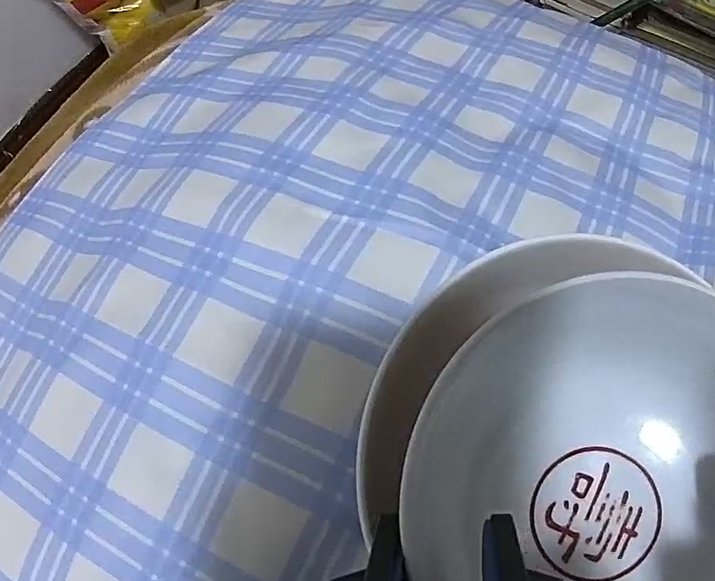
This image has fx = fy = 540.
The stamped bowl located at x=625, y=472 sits 14 centimetres from the camera.
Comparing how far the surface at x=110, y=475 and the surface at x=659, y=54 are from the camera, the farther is the surface at x=659, y=54.
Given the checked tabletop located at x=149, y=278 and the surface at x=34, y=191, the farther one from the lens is the surface at x=34, y=191.
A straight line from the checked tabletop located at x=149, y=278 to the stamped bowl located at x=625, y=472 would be 21 centimetres long.
